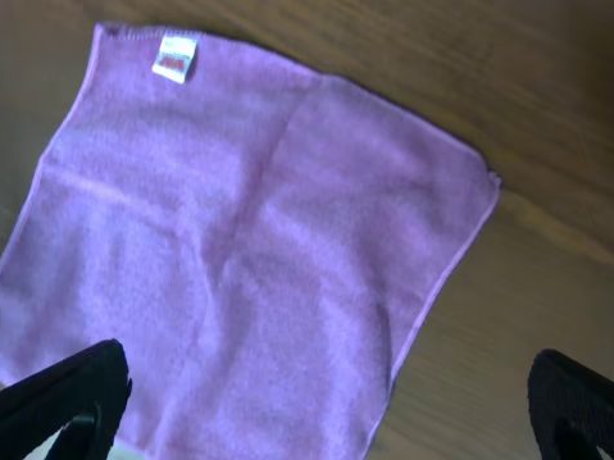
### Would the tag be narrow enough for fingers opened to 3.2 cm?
yep

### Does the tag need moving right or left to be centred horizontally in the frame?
right

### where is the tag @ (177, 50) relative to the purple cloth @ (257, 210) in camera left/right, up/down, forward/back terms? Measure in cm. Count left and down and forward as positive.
+5.1, -10.5, -0.8

